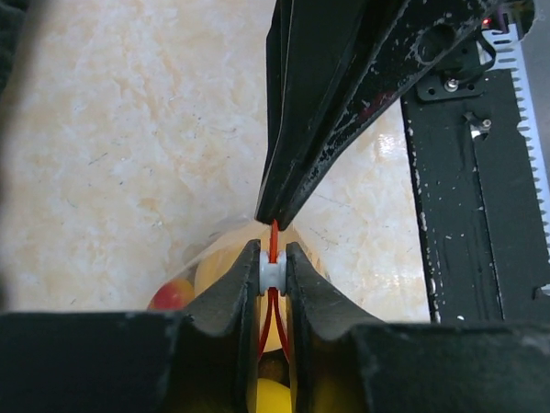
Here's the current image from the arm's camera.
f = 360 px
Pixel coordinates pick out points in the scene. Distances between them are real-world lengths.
Q1. Report the point-to-point distance between the point at <78, 246> and the point at <472, 38>.
A1. Approx. 18.5 inches.

Q2. Tell me how far it is between the point at <486, 102> and the point at <51, 86>.
A2. Approx. 18.7 inches.

Q3. Could you estimate how far the point at <182, 181> is from the camera?
A3. Approx. 15.0 inches.

